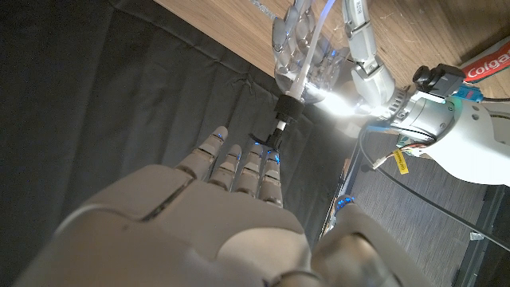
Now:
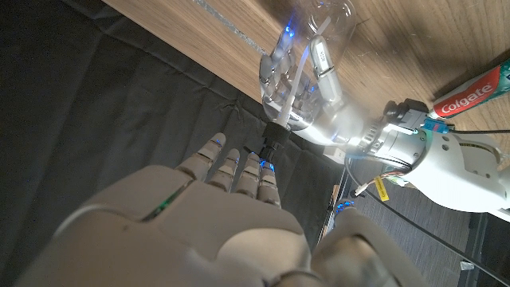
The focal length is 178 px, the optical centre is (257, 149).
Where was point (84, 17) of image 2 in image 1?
out of view
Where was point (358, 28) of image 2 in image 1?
out of view
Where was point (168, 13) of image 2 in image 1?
out of view
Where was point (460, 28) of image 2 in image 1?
out of view
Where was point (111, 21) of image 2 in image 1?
out of view
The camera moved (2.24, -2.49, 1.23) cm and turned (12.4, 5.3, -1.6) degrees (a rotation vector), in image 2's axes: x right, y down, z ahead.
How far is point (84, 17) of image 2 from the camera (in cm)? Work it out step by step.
Match in image 1: out of view, so can't triangulate
Depth by eye ≈ 45.8 cm
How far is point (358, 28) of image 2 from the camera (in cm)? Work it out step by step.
Match in image 1: out of view, so can't triangulate
Depth by eye ≈ 22.4 cm
